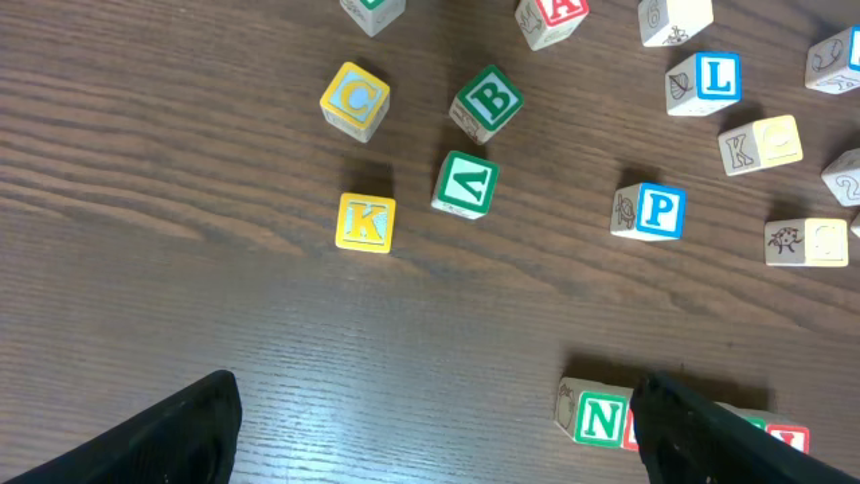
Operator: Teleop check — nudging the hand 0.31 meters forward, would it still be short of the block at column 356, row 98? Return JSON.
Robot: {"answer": false}
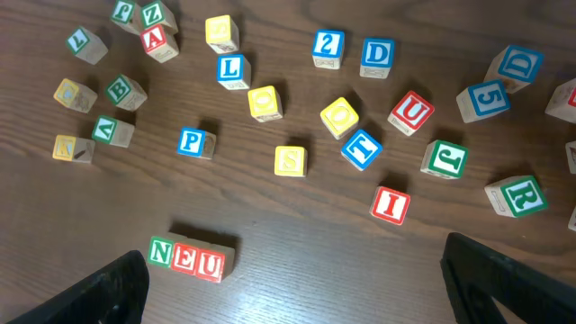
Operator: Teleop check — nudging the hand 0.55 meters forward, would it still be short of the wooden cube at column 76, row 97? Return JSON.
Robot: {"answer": false}
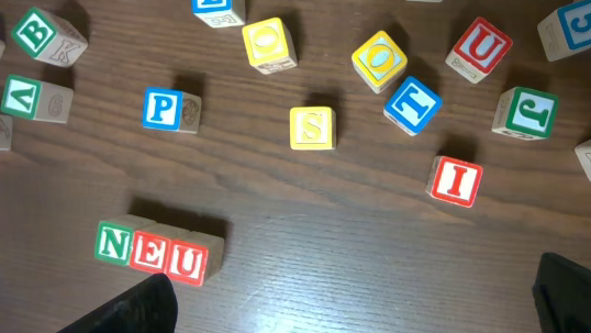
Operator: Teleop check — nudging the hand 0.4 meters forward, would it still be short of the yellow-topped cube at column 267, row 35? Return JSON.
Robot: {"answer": false}
